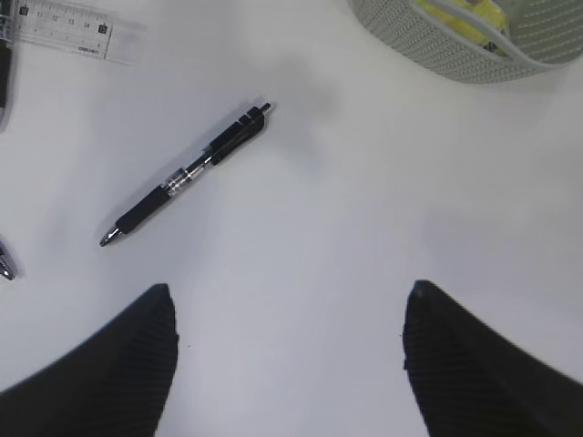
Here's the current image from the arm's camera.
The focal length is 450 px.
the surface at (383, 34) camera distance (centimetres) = 32
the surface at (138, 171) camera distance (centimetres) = 31
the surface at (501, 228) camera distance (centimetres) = 35
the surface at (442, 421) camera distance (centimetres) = 10
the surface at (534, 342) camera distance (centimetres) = 36
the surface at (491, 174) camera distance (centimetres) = 35
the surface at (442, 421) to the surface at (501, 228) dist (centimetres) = 29
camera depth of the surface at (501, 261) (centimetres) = 35
